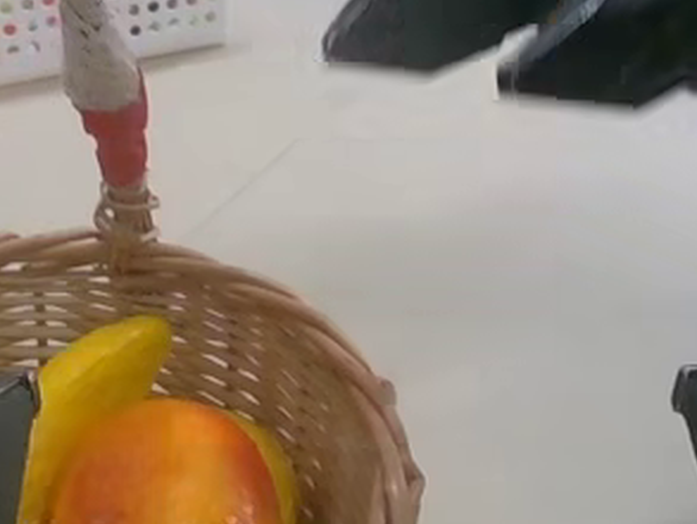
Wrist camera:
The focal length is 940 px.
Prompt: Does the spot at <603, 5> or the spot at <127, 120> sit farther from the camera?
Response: the spot at <127, 120>

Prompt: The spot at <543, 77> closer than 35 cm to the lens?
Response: yes

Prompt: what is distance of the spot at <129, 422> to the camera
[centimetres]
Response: 23.4 cm

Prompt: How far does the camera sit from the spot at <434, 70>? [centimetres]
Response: 21.5 cm

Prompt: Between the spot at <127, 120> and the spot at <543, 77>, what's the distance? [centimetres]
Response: 12.2 cm

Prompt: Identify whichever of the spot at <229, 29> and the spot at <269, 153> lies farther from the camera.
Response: the spot at <229, 29>

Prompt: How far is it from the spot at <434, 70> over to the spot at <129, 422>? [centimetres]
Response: 11.2 cm

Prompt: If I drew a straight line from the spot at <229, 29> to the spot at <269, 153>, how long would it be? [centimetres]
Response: 21.5 cm

